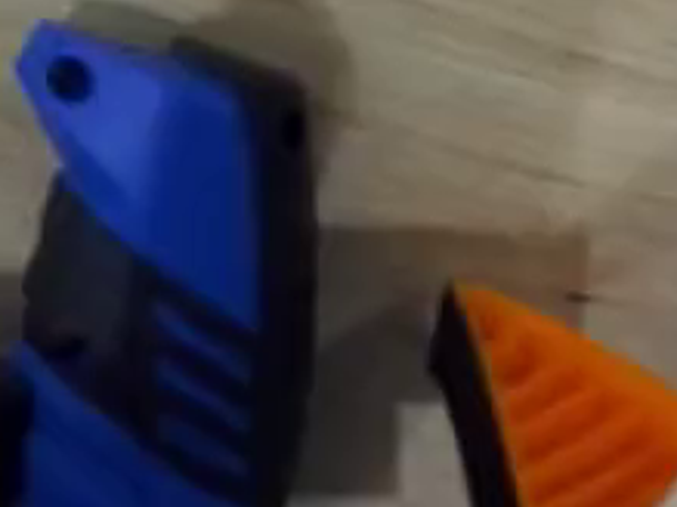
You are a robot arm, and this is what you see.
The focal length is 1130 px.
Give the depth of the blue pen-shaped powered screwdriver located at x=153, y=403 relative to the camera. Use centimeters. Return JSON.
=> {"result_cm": 17.1}
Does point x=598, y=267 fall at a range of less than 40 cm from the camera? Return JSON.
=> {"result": true}
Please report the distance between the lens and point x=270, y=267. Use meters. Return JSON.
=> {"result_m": 0.173}
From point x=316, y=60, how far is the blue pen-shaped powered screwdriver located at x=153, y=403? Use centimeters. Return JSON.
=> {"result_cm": 6.7}
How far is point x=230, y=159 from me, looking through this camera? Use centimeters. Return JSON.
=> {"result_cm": 16.5}
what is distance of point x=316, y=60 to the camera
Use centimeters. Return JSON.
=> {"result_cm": 19.8}
